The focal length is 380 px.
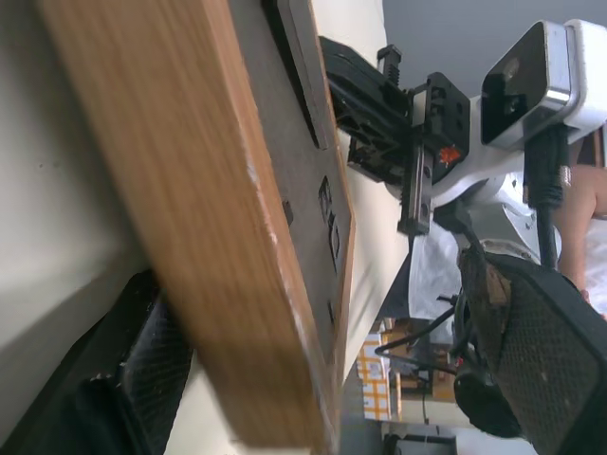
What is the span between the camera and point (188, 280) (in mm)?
63

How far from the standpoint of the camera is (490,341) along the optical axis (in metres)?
0.08

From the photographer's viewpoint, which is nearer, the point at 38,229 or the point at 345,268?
the point at 38,229

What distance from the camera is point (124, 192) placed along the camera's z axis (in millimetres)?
60

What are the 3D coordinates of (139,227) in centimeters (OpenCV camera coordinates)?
(-2.7, 0.0, 6.2)

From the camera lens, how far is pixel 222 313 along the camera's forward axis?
64mm

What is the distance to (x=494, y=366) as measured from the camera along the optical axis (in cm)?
7.8

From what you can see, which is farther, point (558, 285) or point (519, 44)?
point (519, 44)

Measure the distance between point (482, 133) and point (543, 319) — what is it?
127 mm

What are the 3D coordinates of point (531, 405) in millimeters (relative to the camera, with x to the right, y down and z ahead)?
(42, 32, 68)

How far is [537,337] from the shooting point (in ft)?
0.21

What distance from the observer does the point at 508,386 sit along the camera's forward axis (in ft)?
0.24

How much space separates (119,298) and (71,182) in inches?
0.87

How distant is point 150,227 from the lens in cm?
6.1

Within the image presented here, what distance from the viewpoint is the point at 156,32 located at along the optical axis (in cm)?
5.0

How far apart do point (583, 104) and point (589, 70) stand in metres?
0.01

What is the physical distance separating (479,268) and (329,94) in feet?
0.28

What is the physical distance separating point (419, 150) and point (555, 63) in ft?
0.19

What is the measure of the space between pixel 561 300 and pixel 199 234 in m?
0.06

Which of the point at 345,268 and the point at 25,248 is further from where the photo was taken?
the point at 345,268

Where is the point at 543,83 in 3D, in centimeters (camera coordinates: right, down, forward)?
(8.5, -5.2, 13.1)
